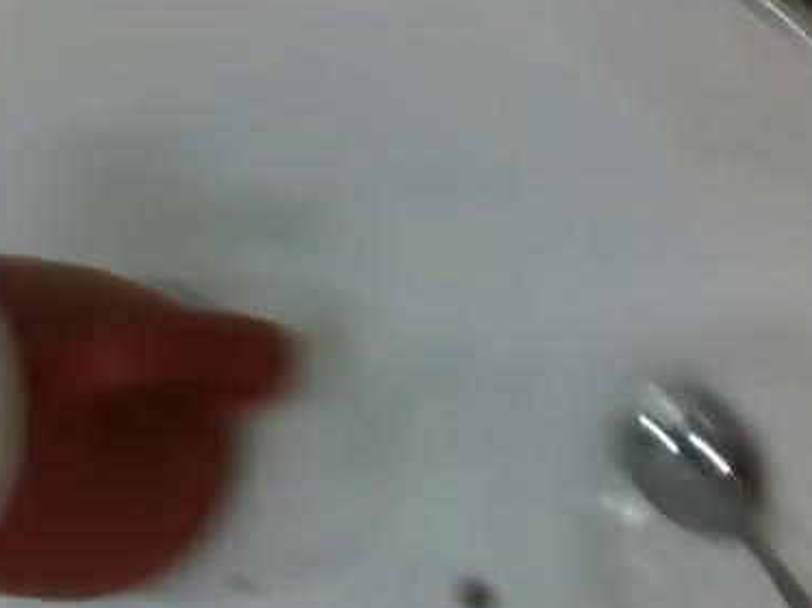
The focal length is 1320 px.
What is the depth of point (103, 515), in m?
0.337
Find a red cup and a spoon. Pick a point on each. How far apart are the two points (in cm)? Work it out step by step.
Red cup: at (29, 422), depth ≈ 31.0 cm
Spoon: at (687, 450), depth ≈ 30.1 cm
Difference across the image ≈ 15.1 cm
Depth difference = 31.0 - 30.1 = 0.9 cm
Total distance = sqrt(difference across the image^2 + depth difference^2) = sqrt(15.1^2 + 0.9^2) = 15.1 cm
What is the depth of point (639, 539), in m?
0.308
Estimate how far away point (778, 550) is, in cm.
28.9
